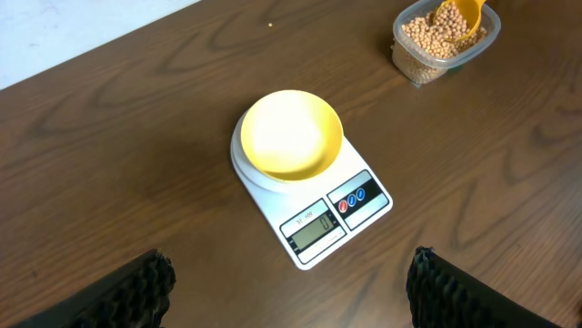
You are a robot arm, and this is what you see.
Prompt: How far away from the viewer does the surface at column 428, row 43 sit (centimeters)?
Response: 44.9 cm

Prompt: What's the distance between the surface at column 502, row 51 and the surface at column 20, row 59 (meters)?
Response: 0.783 m

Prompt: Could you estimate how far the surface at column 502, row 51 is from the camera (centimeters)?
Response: 52.3 cm

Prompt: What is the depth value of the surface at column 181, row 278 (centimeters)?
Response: 35.6 cm

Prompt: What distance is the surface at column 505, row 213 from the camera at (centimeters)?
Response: 40.7 cm

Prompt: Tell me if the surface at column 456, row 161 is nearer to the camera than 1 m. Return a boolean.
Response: true

